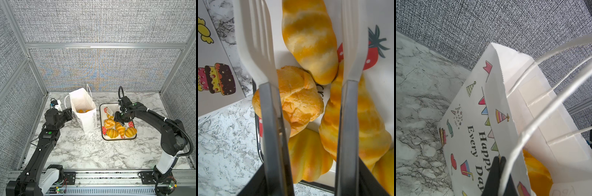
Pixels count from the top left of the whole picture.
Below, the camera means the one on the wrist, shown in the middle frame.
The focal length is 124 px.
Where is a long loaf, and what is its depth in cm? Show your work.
Position in the image: (307, 33)
Opposite edges: (282, 37), (331, 23)
Span in the image = sqrt((331 - 282)**2 + (37 - 23)**2) = 51 px
Physical span ~ 5.9 cm
Distance from the camera = focal length * physical span / span in the image = 124 * 5.9 / 51 = 14.3 cm
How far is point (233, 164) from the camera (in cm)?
26.3
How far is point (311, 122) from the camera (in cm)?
19.1
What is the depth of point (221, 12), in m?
0.20
